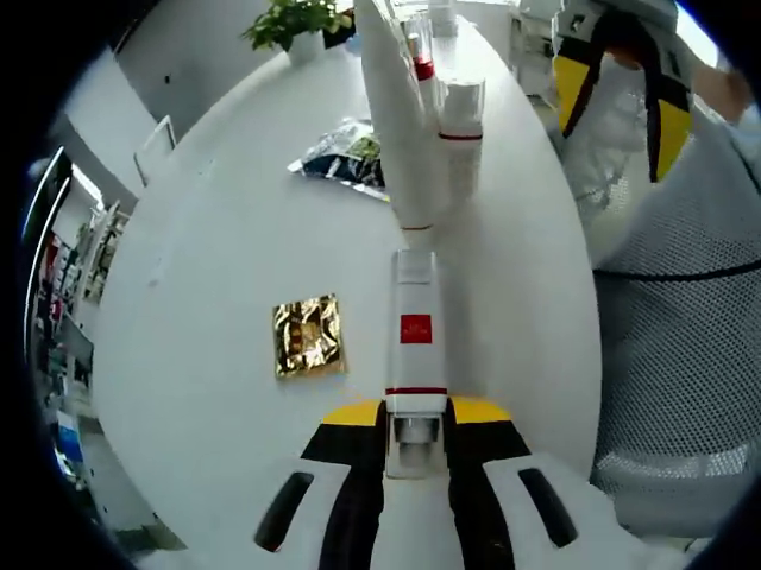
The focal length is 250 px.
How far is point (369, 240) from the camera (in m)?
0.210
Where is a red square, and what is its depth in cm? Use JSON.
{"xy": [416, 325], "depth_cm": 12.2}
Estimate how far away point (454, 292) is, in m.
0.184
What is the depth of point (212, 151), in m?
0.372
